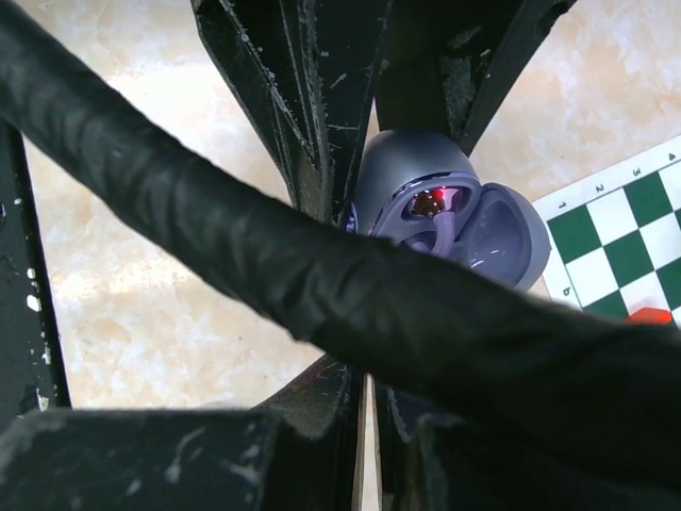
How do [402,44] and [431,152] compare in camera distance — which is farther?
[402,44]

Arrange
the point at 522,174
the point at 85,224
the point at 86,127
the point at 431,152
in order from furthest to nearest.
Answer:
the point at 522,174 > the point at 85,224 > the point at 431,152 > the point at 86,127

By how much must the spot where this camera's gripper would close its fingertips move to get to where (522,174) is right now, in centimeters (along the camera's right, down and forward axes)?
(13.0, -8.4, 19.2)

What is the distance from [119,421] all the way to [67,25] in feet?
1.156

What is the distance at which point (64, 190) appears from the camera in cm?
30.4

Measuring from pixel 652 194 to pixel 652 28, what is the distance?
139 mm

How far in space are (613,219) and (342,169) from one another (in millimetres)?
320

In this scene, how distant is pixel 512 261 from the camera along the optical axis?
4.28 inches

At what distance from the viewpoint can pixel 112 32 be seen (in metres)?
0.310

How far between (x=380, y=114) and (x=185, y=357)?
22.8cm

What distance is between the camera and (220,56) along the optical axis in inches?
5.08

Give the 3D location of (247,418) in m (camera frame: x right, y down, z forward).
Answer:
(-0.007, 0.012, 0.034)

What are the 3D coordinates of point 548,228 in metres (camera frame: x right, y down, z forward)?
(0.160, -0.021, 0.341)

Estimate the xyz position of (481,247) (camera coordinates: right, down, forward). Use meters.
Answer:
(0.036, -0.002, 0.114)

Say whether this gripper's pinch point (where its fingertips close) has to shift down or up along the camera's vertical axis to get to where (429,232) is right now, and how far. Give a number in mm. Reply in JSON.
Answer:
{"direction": "up", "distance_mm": 27}

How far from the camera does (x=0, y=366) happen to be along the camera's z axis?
0.972ft

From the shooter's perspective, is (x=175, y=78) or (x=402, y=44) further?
(x=175, y=78)

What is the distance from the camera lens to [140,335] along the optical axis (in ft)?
1.010

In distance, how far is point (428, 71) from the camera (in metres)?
0.126

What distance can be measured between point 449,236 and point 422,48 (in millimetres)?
54

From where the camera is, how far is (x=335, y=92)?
0.095m

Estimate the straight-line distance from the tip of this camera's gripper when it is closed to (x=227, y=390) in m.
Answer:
0.197

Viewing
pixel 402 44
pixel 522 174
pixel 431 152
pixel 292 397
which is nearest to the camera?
pixel 292 397

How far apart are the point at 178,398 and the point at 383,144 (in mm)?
258

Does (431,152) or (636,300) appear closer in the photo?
(431,152)

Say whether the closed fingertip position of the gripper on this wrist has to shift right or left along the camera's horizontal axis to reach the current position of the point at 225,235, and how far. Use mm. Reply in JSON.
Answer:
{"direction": "left", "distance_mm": 23}

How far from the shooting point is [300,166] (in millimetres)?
132
